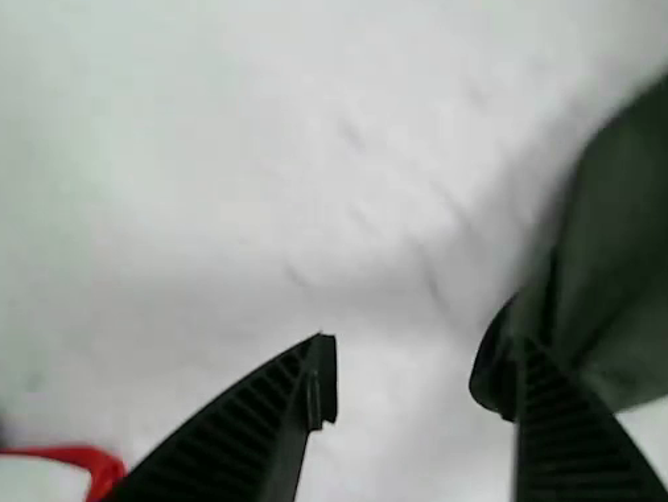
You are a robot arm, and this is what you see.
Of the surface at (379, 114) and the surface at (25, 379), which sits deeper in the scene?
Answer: the surface at (25, 379)
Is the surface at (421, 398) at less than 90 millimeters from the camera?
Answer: no
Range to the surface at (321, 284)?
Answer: 188 millimeters
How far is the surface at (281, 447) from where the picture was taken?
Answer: 100 millimeters
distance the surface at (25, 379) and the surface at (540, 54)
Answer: 197 millimeters
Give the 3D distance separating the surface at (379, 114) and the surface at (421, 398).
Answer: 89 millimeters
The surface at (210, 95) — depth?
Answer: 187 millimeters
